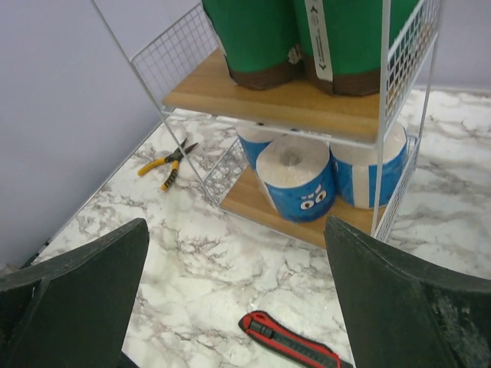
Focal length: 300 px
Input: Estimate the left/right move needed to align the gripper with the red-and-black utility knife. Use millimeters. Leave out the unit. Use signs: + is right.
Output: +88
Input: how much further forward from the gripper tips to the roll at x=294, y=168
Use millimeters. Leave out the unit.
Output: 222
Input: From the wrist camera, does the roll at x=294, y=168 show up left or right of the gripper?
Output: right
Input: From where this photo was taken, how far away is the red-and-black utility knife? Use millimeters. Leave out the unit.
Output: 378
